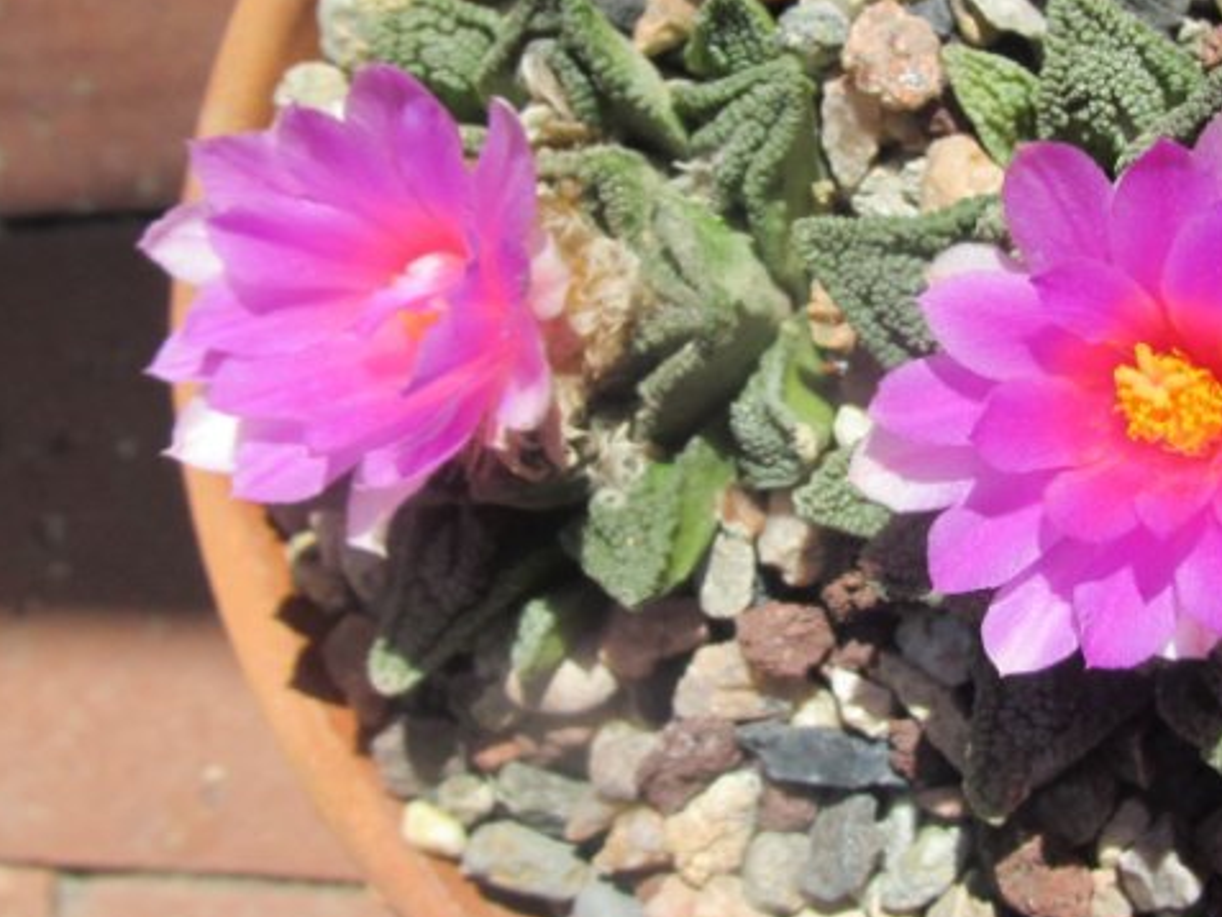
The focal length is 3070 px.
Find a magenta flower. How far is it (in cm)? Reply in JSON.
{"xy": [1154, 398], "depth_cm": 28.1}
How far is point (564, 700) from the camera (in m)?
0.341
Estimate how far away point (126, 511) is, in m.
0.442
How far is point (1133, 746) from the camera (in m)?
0.324
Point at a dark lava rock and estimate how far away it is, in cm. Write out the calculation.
Pixel: (821, 756)
Opposite edges: (739, 738), (903, 779)
Apparent size = √((903 - 739)² + (779 - 738)²) = 169 px
Actual size ≈ 1.8 cm
Distance = focal length × actual size / apparent size = 3070 × 1.8 / 169 = 32.7 cm
